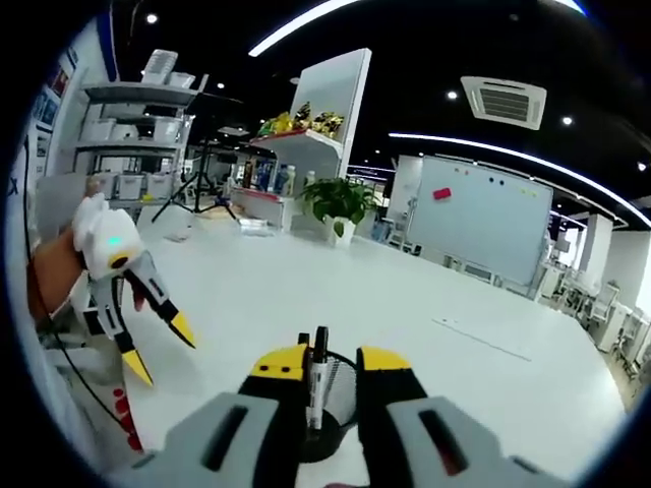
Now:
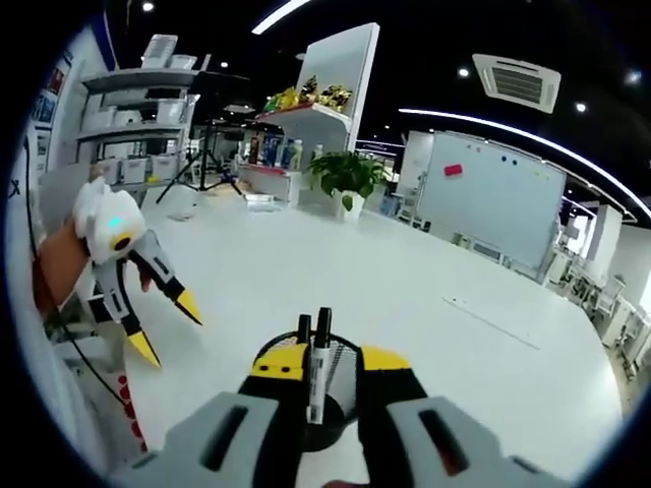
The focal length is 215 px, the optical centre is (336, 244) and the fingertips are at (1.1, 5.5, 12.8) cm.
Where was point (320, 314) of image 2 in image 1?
[318, 332]
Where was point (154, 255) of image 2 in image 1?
[149, 276]
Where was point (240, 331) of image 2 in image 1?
[234, 354]
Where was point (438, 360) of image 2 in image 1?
[432, 376]
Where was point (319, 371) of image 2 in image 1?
[318, 385]
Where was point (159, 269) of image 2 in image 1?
[154, 291]
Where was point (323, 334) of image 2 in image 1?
[321, 351]
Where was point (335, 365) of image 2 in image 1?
[331, 381]
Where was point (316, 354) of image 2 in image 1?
[314, 368]
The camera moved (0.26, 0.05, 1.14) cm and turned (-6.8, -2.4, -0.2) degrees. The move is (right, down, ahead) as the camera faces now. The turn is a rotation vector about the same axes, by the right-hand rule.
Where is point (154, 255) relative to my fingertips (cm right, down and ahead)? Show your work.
In image 1: (149, 276)
Lens distortion: too large to triangulate
Depth by eye ~ 18.7 cm
Right of the camera ~ -21.8 cm
Down from the camera ~ 1.4 cm
Offset = (right, down, depth) - fingertips = (-21.8, 1.4, 18.7) - (1.1, 5.5, 12.8) = (-22.9, -4.1, 5.9) cm
Would closing now pinch that exact spot? no
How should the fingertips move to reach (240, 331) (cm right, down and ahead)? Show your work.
In image 1: (234, 354)
Lens distortion: too large to triangulate
Depth by eye ~ 25.8 cm
Right of the camera ~ -13.3 cm
Down from the camera ~ 12.1 cm
Offset = (right, down, depth) - fingertips = (-13.3, 12.1, 25.8) - (1.1, 5.5, 12.8) = (-14.4, 6.6, 13.0) cm
Would closing now pinch that exact spot? no
